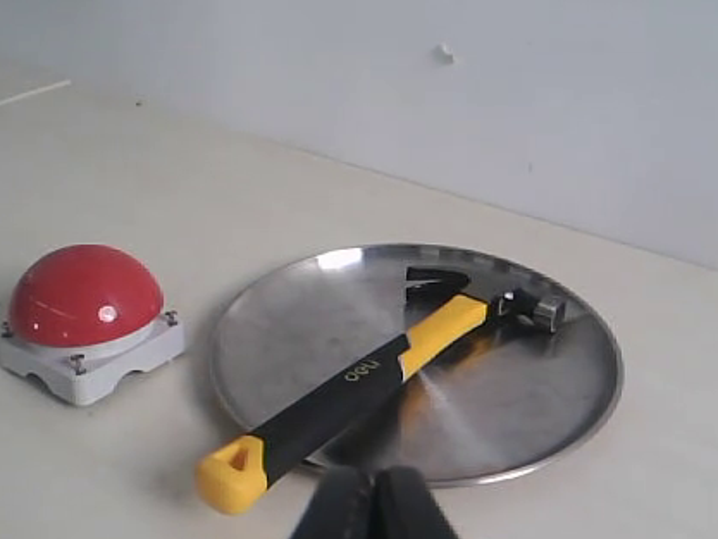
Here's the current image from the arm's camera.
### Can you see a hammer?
Yep

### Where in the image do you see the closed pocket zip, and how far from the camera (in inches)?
This image doesn't seem to have a closed pocket zip in it.

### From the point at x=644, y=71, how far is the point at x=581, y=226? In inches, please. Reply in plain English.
Around 5.5 inches.

